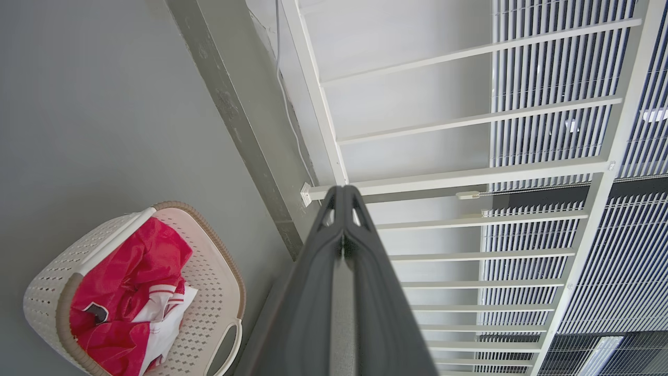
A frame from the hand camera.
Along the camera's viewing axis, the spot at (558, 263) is 0.973 meters out.
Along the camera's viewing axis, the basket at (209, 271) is 0.476 meters out.
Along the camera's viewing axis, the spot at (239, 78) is 0.652 meters out.
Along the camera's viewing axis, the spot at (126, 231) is 0.298 meters out.
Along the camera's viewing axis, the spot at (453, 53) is 0.615 meters out.
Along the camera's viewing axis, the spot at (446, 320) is 1.241 meters out.
